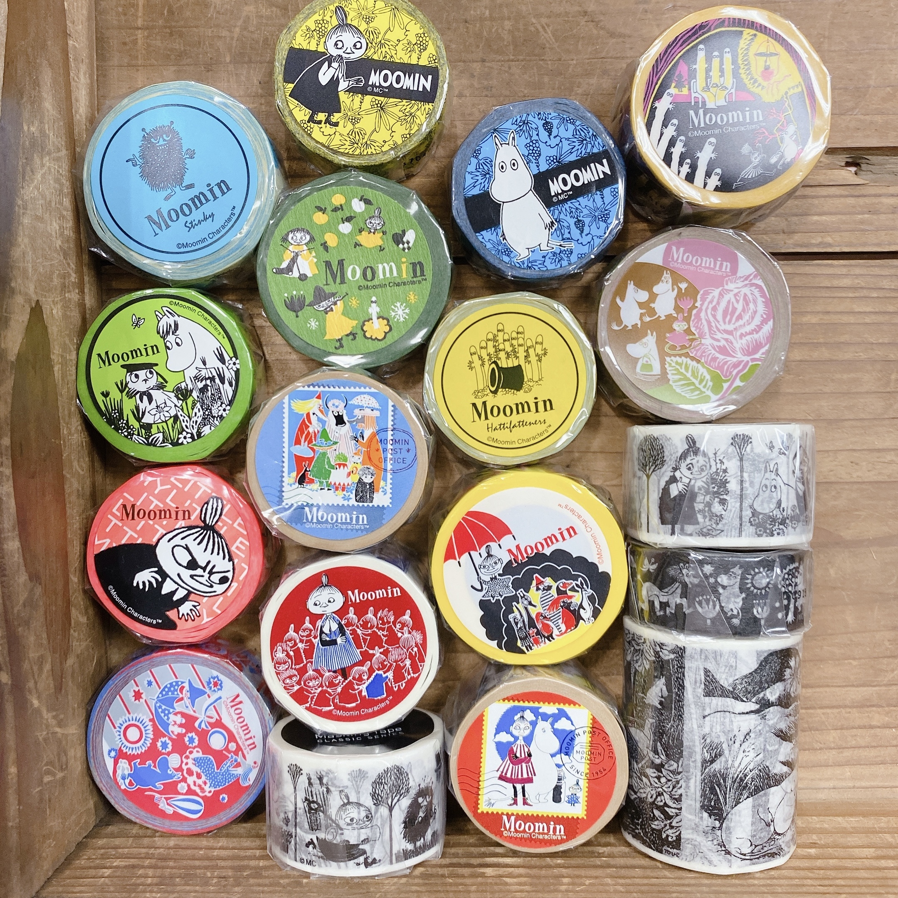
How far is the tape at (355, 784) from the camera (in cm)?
24.8
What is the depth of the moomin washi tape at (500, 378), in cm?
26.8
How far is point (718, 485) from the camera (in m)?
0.235
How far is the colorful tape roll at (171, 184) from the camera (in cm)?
26.6
